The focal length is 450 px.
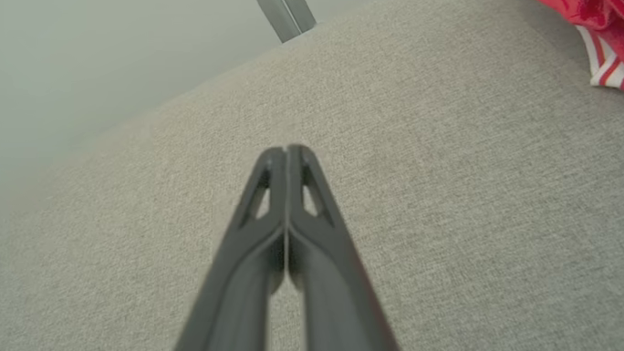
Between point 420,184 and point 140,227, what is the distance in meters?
0.205

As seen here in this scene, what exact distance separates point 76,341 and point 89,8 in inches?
21.52

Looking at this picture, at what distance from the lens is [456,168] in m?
0.241

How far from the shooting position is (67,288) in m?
0.322

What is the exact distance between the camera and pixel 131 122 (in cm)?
47.2

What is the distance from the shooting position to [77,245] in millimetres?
351

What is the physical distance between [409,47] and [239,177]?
0.507 feet

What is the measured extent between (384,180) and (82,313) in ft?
0.718

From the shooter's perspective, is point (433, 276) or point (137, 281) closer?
point (433, 276)

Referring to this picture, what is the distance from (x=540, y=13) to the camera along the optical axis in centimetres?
29.2

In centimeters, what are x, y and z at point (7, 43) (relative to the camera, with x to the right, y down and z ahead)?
(-49.9, -21.4, 66.9)

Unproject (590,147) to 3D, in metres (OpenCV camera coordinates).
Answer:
(0.128, -0.014, 0.217)

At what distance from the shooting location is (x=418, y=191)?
0.793 ft

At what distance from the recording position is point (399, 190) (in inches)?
9.71

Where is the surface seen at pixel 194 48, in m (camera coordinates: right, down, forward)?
(-0.196, -0.211, 0.717)

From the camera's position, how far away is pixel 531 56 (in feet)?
0.885

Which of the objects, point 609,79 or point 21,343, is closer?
point 609,79

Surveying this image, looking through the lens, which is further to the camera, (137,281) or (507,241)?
(137,281)

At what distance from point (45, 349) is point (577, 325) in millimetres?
303

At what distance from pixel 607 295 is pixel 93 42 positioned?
0.735 metres

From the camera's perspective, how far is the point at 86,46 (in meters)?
0.689
